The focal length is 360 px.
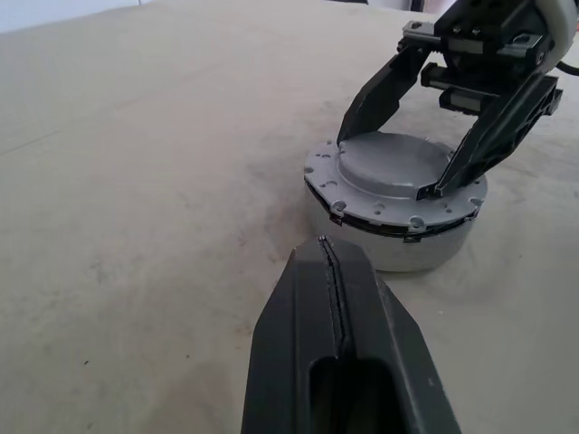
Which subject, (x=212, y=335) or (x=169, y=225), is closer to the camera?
(x=212, y=335)

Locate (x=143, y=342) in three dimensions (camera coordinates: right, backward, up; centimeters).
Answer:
(-6.1, -15.0, -5.2)

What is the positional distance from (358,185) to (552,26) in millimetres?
122

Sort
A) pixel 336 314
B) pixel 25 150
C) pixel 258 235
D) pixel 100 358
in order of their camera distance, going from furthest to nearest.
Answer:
pixel 25 150, pixel 258 235, pixel 100 358, pixel 336 314

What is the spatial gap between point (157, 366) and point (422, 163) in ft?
0.497

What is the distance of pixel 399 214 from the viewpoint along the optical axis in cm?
16.0

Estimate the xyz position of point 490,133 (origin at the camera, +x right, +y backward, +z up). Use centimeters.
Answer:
(8.9, -15.8, 3.8)

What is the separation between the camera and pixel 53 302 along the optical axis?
16.9 cm

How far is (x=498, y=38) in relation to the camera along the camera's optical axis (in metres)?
0.167

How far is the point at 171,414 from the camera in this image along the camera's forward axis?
127mm

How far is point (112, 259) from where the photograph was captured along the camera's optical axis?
0.189 metres

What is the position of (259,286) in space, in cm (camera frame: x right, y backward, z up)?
(-1.4, -17.2, -3.2)

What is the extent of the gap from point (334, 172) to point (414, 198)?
0.044 meters

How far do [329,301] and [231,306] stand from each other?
10.7cm

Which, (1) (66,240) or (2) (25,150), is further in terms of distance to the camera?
(2) (25,150)

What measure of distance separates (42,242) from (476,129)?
233 millimetres

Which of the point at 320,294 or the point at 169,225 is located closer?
the point at 320,294

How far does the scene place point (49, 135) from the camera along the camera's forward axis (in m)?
0.297

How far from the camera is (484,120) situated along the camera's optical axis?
161 millimetres

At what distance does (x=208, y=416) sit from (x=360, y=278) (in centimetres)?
9.2

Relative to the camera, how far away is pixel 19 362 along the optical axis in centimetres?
14.6

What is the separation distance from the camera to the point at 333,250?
0.266ft

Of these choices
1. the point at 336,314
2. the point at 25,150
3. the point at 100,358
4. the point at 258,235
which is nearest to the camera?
the point at 336,314
